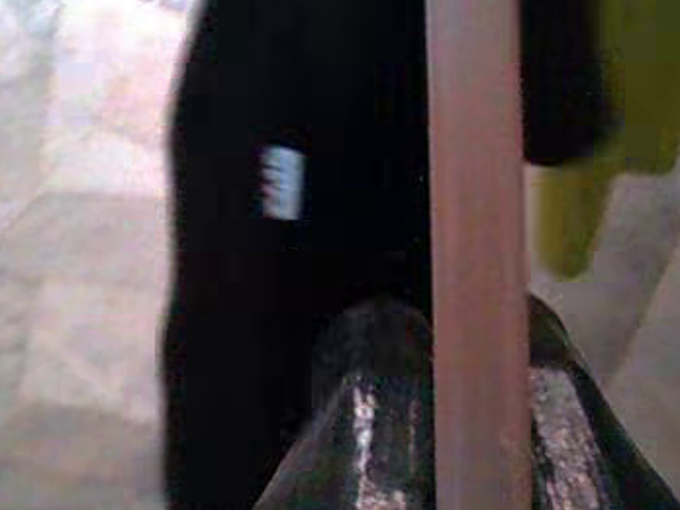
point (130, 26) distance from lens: 44 inches
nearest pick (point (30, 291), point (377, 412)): point (377, 412)
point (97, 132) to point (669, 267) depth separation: 6 inches
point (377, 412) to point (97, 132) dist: 40 inches
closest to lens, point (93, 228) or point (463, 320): point (463, 320)
